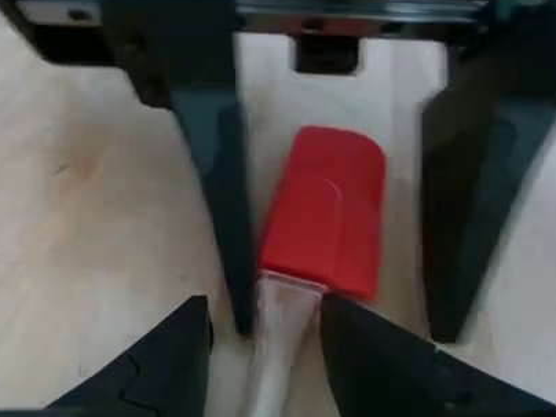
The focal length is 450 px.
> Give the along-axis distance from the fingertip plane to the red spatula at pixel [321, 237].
13 millimeters.
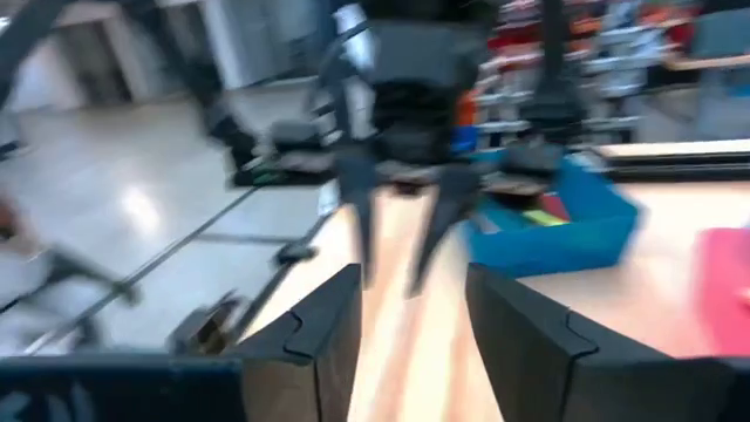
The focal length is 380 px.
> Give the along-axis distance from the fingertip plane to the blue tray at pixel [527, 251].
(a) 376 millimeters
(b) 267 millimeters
b
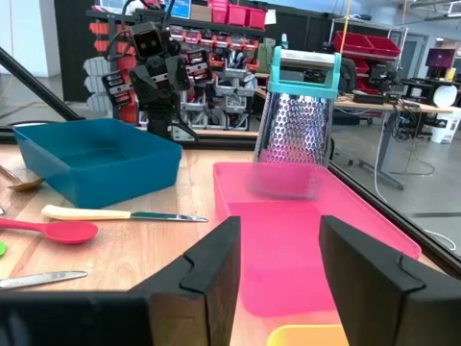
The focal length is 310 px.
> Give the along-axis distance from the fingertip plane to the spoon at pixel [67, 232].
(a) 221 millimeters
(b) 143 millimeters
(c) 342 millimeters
a
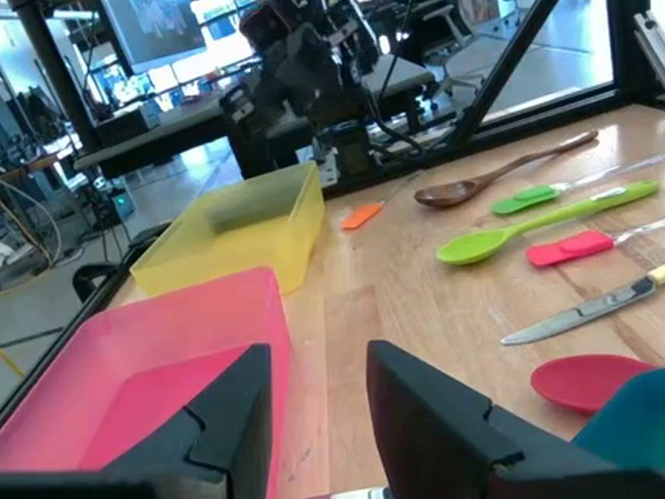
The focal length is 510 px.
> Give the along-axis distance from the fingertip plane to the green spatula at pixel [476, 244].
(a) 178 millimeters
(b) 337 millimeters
b
